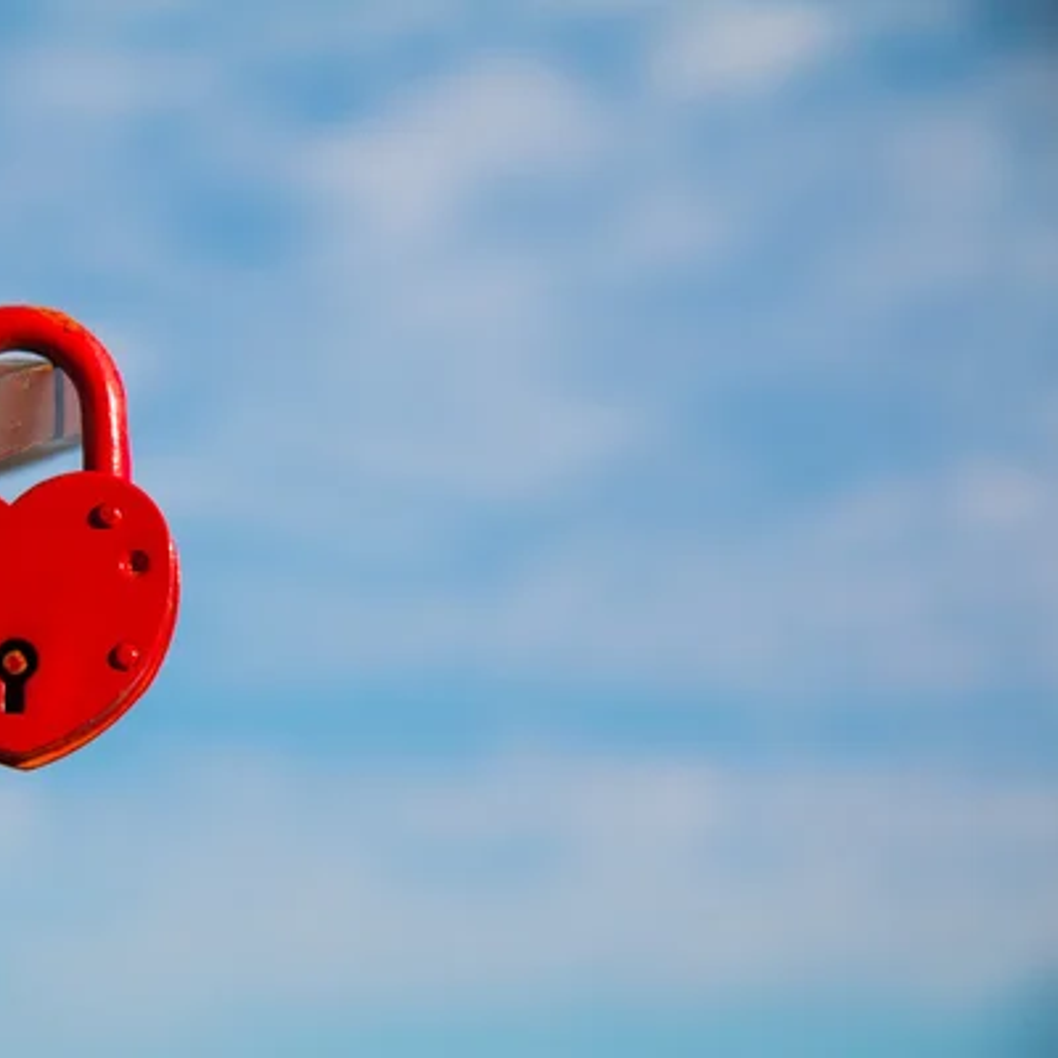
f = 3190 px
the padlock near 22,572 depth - 53 centimetres.
